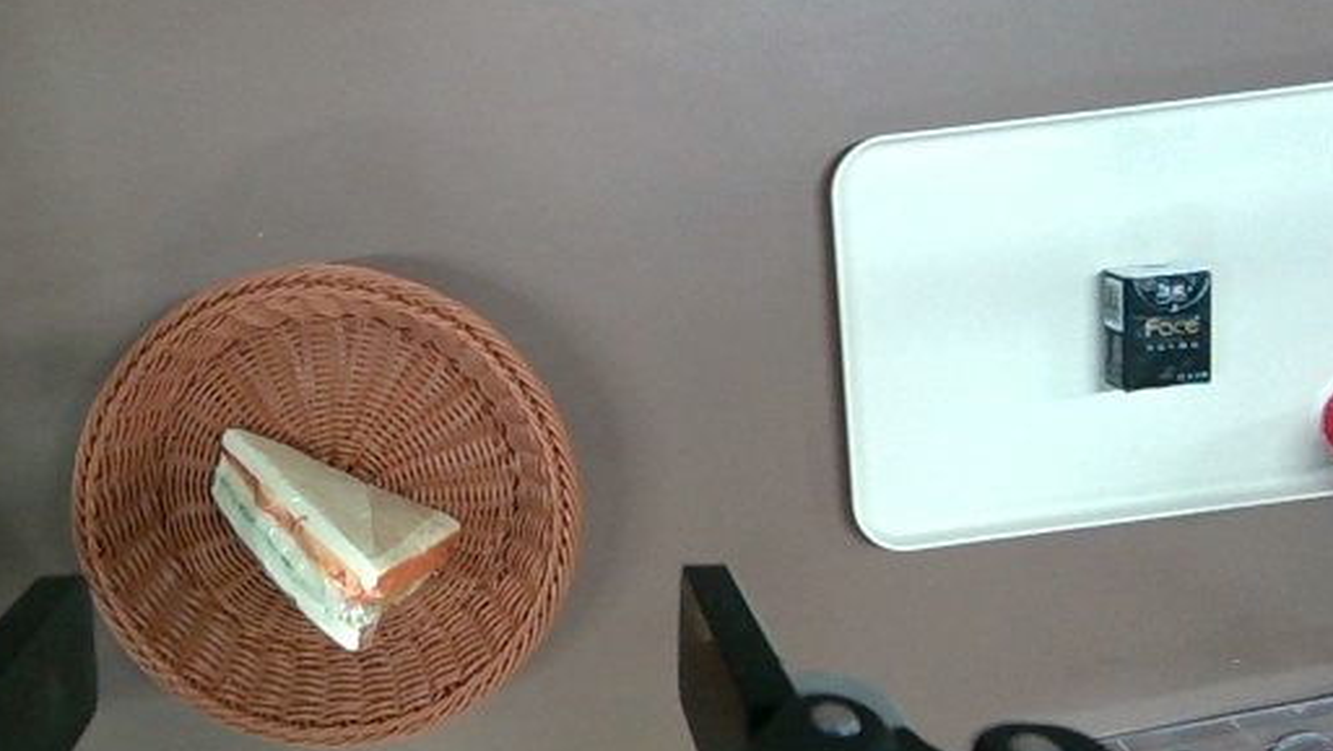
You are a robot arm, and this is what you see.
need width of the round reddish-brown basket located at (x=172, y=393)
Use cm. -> 29.1cm.
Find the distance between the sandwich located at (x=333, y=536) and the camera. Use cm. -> 52.9cm.
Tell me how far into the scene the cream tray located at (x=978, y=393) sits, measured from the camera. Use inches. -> 25.0in.
